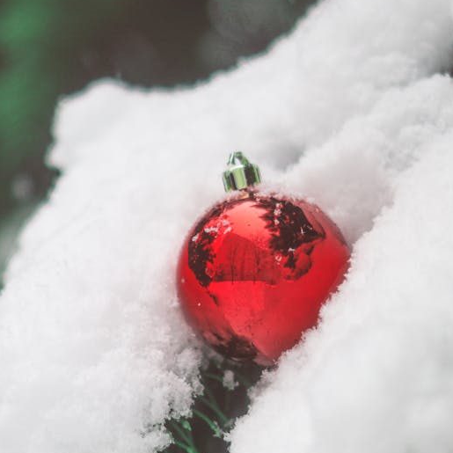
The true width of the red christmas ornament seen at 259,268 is 2.6 inches.
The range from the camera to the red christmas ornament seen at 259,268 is 10.9 inches.
